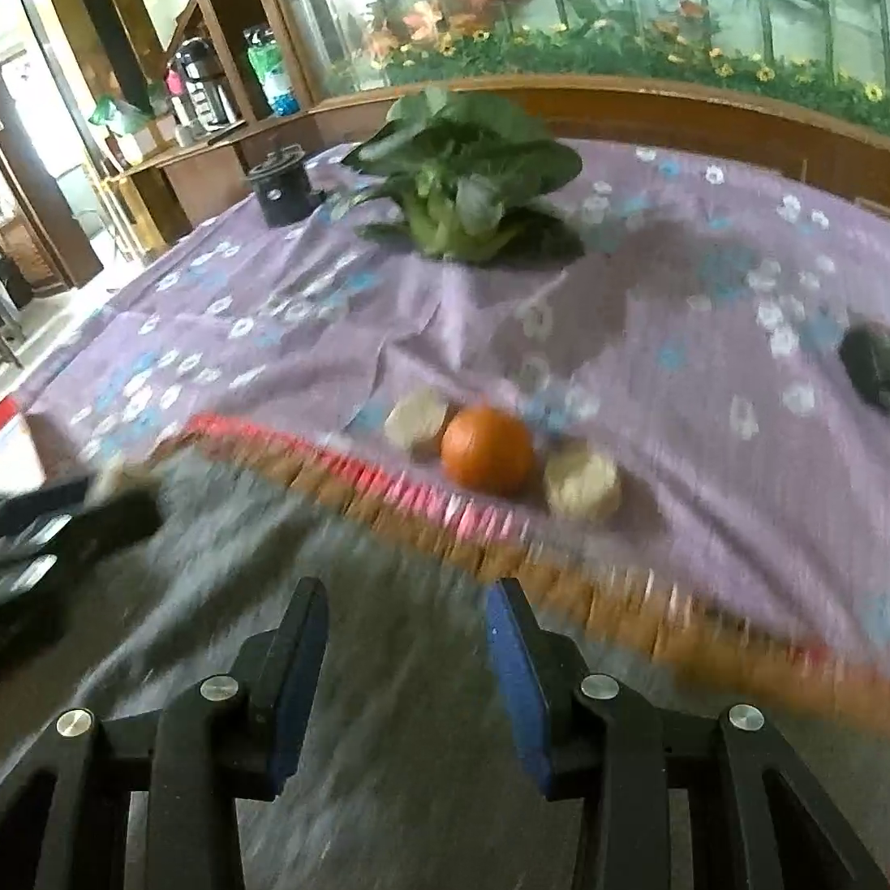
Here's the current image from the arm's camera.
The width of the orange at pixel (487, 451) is 0.03 m.
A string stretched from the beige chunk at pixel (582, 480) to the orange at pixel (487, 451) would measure 0.04 m.
